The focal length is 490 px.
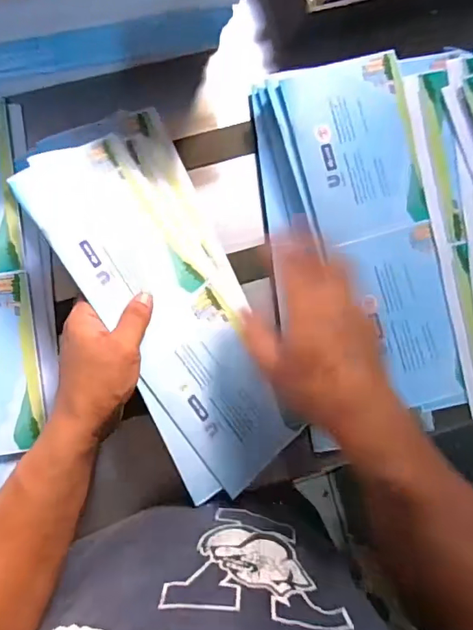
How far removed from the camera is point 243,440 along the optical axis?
1.359 feet

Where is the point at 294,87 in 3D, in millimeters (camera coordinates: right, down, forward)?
(47, -196, 442)

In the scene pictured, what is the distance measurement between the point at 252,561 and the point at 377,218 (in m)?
0.302

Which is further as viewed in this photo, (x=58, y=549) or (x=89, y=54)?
(x=89, y=54)

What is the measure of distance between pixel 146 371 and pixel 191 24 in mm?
301

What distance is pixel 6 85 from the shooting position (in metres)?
0.413

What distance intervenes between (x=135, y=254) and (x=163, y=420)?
0.140m

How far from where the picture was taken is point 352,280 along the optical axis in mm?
451

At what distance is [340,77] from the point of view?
1.487ft

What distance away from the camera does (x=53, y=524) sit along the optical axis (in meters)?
0.325

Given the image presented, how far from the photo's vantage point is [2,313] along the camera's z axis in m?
0.395

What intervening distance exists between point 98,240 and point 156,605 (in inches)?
10.31

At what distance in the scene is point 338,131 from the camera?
449 mm

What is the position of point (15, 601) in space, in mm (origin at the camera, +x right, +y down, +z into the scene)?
(-150, 196, 306)

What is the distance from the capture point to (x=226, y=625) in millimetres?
257

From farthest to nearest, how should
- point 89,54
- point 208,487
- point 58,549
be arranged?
point 89,54, point 208,487, point 58,549

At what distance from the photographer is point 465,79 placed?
46.2cm

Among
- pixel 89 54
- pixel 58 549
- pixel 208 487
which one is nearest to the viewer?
pixel 58 549

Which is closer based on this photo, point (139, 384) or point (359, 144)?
point (139, 384)

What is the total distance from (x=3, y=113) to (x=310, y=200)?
0.281m

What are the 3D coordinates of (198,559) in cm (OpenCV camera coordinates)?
(-2.6, 16.2, 31.5)

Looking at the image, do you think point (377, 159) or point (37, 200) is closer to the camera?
point (37, 200)

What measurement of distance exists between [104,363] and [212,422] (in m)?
0.114
